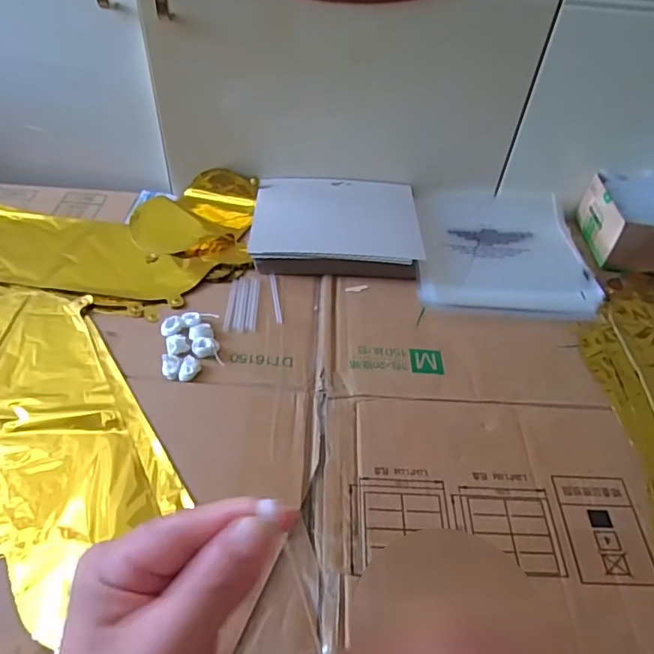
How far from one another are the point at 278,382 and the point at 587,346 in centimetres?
35.8

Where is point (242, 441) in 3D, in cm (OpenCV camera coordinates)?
(-7.6, 10.4, 47.7)

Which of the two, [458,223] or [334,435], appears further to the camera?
[458,223]

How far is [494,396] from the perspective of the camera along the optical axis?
53.2 cm

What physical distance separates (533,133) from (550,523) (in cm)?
50.0

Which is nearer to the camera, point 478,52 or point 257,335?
point 257,335

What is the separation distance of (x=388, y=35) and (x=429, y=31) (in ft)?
0.174

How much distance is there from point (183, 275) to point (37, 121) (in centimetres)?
56.4

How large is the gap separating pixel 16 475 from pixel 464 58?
0.692 m

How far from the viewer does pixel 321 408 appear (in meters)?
0.506

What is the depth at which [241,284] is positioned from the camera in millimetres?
622

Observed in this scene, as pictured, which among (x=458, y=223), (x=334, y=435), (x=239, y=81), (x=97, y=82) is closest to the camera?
(x=334, y=435)

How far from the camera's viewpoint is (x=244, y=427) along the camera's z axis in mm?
486

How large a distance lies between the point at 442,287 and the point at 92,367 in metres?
0.394

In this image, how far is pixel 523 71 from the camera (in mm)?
656

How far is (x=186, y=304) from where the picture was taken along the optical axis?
59.1 centimetres

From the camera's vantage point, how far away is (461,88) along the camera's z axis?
0.710 metres

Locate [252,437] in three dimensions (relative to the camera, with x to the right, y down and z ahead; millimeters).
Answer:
(-68, 101, 480)

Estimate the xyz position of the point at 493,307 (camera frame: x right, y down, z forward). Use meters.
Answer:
(0.197, -0.023, 0.621)

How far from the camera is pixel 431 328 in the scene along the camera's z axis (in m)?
0.592

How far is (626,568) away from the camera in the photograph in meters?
0.423

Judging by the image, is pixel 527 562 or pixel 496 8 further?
pixel 496 8

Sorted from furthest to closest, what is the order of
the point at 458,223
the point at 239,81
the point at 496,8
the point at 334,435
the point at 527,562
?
the point at 458,223
the point at 239,81
the point at 496,8
the point at 334,435
the point at 527,562
